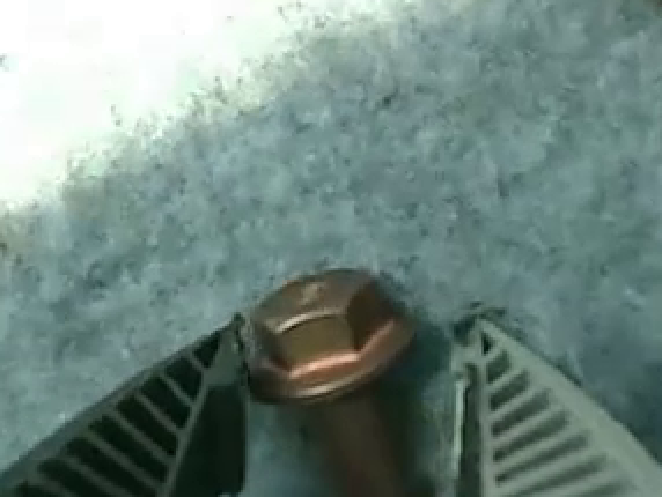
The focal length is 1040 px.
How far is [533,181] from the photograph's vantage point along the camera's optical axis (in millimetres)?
128

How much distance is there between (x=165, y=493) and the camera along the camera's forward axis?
0.100m

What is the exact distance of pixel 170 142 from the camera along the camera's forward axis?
0.424 feet

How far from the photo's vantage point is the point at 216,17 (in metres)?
0.126

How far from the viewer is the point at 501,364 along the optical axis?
11.6cm

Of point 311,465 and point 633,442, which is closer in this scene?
point 633,442

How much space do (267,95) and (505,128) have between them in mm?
29

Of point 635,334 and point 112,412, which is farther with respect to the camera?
point 635,334

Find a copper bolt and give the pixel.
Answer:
[334,352]

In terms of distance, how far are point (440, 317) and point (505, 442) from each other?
32 millimetres

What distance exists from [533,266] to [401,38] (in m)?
0.032

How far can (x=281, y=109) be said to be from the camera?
12.8cm

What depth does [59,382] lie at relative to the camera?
0.449 ft

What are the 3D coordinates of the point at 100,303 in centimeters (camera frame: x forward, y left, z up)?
(13.5, 3.0, -0.7)

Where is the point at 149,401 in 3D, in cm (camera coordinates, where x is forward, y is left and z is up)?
(11.3, 2.0, -1.7)

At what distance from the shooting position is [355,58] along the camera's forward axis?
0.126m

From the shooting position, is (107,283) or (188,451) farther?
(107,283)
